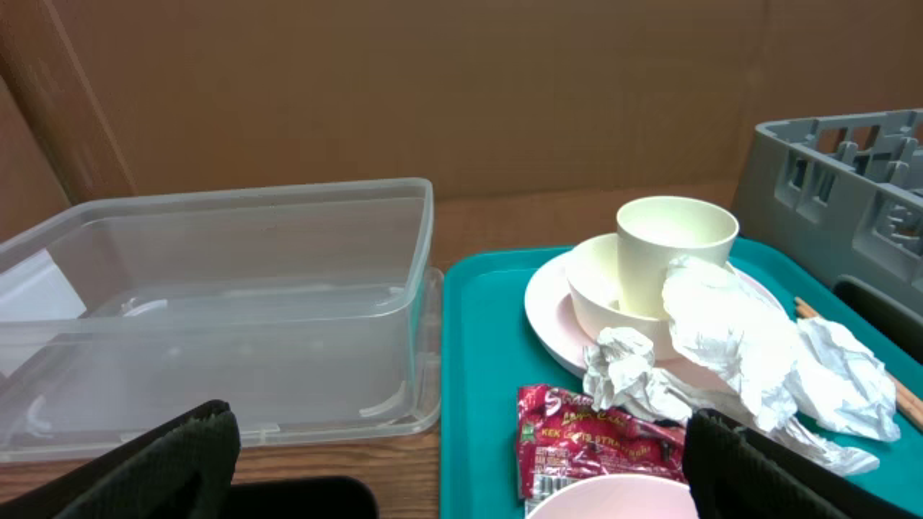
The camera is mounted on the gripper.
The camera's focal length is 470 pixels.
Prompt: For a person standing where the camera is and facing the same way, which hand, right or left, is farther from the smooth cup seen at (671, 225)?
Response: left

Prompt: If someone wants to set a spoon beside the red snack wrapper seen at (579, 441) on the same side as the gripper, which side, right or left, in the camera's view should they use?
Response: left

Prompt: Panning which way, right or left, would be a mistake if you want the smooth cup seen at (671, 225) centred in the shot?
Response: left

